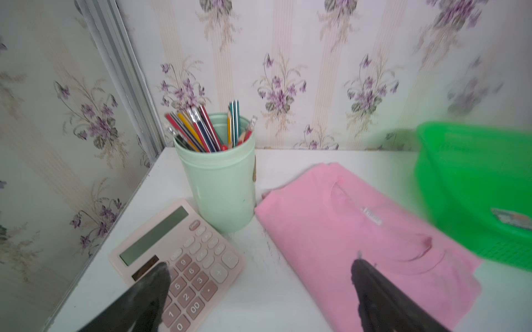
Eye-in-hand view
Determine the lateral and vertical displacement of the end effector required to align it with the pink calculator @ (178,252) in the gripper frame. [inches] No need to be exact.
Left: 5 inches, down: 5 inches
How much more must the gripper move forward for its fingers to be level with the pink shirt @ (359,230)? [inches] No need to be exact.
7 inches
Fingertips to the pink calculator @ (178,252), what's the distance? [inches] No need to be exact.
8 inches
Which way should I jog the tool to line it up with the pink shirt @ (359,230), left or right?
Right
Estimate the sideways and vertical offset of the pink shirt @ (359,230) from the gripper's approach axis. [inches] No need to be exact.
Right: 6 inches, down: 6 inches
